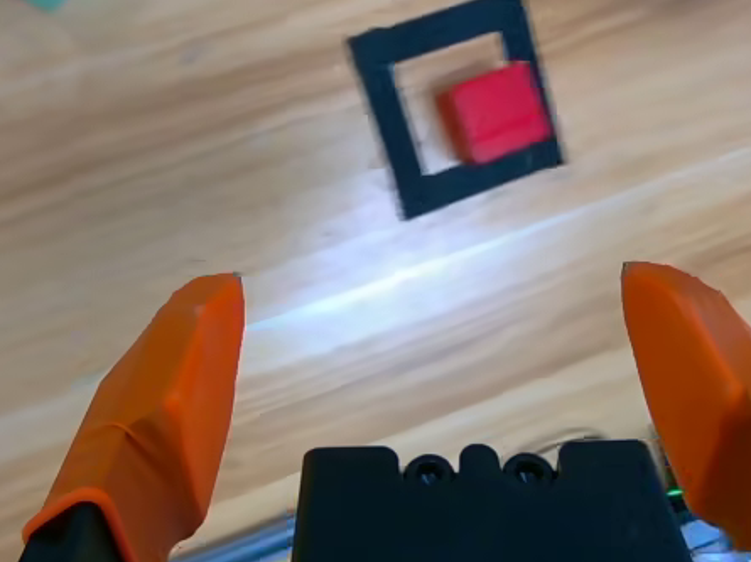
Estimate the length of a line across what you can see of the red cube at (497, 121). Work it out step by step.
Physical size: about 4.0 cm
Edges: (480, 77), (510, 152)
Apparent size = sqrt((510 - 480)^2 + (152 - 77)^2) = 81 px
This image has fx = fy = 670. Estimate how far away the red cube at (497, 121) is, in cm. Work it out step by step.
Distance = focal length * physical size / apparent size = 670 * 4.0 / 81 = 33.1 cm
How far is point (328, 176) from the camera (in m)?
0.360
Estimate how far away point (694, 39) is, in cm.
38.6
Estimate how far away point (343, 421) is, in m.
0.384
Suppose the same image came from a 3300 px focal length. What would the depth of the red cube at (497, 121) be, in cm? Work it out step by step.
Distance = focal length * physical size / apparent size = 3300 * 4.0 / 81 = 163.0 cm
